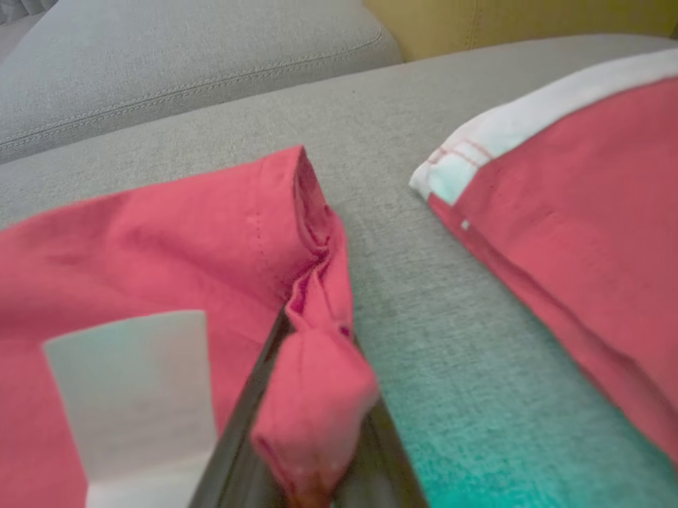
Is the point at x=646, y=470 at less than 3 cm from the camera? no
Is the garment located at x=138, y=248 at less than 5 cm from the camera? no
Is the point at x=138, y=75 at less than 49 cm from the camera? yes
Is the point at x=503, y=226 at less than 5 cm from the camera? no
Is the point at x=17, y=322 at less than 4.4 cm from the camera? no
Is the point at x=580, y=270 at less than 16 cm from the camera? yes
